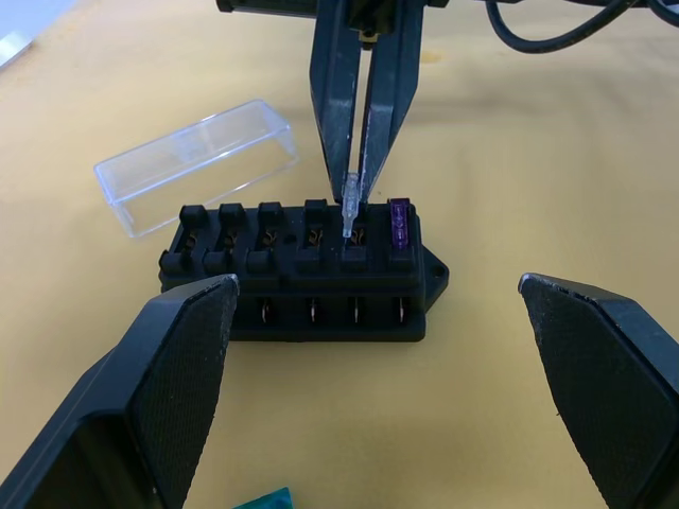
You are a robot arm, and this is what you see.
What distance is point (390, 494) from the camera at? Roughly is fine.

around 12cm

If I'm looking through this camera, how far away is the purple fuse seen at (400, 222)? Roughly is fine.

around 14cm

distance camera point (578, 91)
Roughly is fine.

around 24cm

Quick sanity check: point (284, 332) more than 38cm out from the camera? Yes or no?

no

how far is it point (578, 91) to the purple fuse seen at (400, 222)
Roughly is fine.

around 18cm

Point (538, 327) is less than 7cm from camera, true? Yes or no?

no

